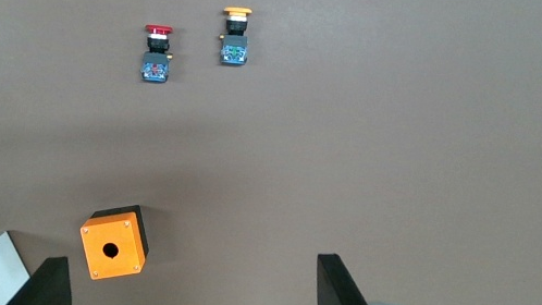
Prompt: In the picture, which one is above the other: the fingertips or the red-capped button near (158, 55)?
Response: the red-capped button near (158, 55)

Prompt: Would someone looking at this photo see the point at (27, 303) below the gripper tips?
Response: yes

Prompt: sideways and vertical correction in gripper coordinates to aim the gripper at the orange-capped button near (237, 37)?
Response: right 3.7cm, then up 10.9cm

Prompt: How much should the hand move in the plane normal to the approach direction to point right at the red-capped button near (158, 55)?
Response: left 7.2cm, then up 8.6cm

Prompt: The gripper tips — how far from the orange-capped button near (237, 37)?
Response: roughly 44.3cm

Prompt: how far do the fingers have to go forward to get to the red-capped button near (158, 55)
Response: roughly 43.0cm

